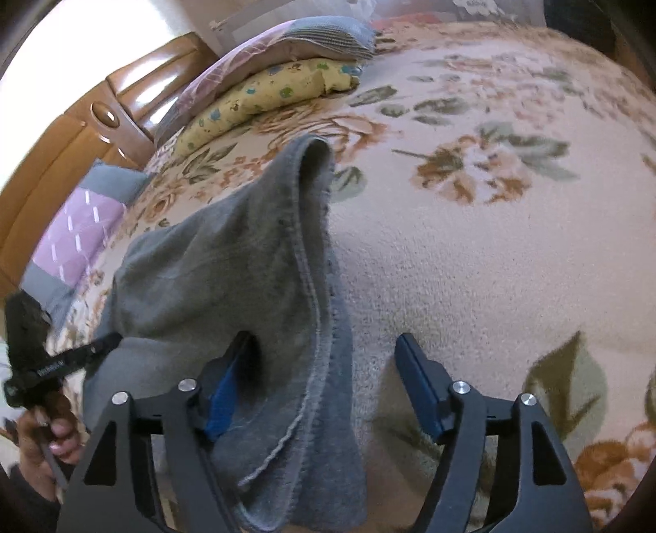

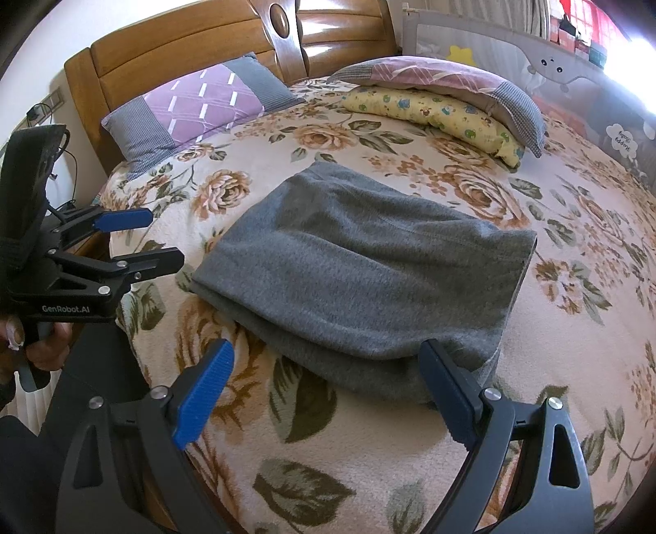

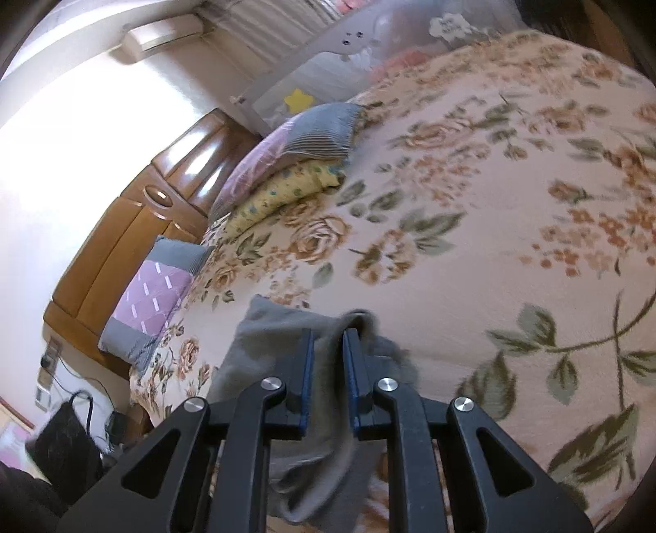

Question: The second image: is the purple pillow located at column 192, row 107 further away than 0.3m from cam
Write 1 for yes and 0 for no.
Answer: 1

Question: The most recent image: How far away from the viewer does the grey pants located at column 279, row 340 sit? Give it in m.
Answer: 0.283

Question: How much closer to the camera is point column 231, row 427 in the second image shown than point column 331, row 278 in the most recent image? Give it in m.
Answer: 0.215

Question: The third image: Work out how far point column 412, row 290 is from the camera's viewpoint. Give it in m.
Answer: 0.280

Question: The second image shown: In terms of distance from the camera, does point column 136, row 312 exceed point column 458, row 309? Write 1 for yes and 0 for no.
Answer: 1

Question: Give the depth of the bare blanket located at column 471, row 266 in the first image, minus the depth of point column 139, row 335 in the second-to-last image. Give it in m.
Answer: -0.129

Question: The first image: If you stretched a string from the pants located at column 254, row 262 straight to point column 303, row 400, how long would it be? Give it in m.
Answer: 0.063

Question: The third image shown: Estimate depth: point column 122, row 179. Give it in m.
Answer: 1.001

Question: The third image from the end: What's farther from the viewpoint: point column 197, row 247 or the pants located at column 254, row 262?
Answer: point column 197, row 247

